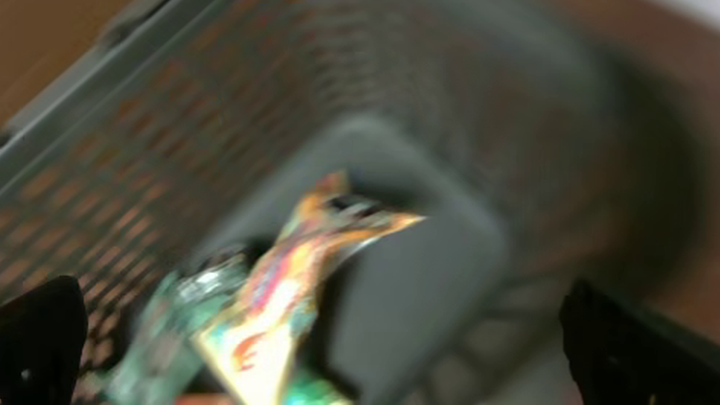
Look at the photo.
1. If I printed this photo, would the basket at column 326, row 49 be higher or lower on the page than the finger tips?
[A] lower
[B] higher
[B]
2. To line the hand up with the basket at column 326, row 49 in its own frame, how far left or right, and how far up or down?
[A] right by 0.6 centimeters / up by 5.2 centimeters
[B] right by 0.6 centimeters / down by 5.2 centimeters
[B]
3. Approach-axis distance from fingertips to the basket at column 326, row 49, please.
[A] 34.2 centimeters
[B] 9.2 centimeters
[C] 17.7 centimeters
[A]
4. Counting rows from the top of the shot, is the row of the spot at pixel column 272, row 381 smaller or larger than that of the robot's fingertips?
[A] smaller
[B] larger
[B]
